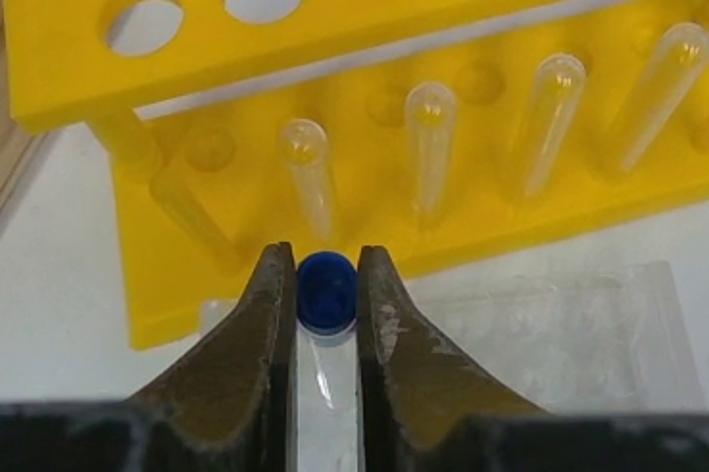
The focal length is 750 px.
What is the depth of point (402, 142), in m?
0.252
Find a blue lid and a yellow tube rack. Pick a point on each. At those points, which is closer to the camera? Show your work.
Blue lid: at (323, 275), depth ≈ 13.8 cm
Yellow tube rack: at (200, 169), depth ≈ 25.4 cm
Depths: 13.8 < 25.4
Answer: blue lid
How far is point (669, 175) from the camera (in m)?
0.240
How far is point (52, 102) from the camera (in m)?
0.180
